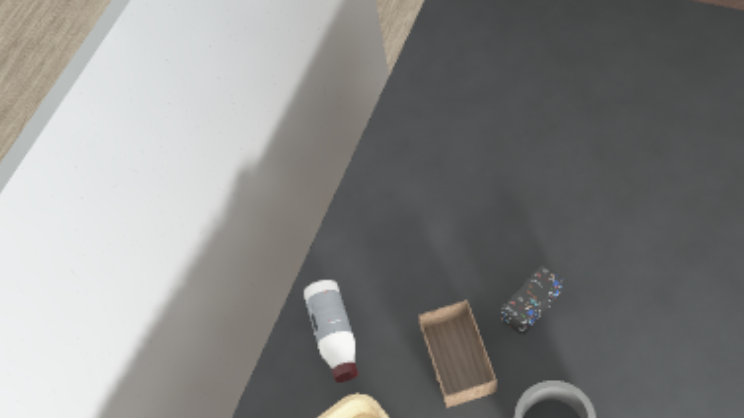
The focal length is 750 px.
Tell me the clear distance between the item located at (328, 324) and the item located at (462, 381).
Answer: approximately 85 mm
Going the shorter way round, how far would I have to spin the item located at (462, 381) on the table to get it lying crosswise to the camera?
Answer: approximately 75°
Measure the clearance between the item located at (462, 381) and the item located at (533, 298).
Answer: approximately 37 mm
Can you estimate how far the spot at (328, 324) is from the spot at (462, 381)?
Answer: approximately 182 mm
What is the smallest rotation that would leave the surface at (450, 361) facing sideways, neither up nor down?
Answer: approximately 90°
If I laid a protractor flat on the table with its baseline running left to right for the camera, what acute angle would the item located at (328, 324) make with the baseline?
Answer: approximately 74°
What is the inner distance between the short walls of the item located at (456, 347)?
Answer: approximately 108 mm
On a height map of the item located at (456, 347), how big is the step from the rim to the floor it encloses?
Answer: approximately 41 mm
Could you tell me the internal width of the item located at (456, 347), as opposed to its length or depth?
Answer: approximately 62 mm
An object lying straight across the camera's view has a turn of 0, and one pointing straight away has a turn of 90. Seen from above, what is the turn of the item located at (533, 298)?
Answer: approximately 46°
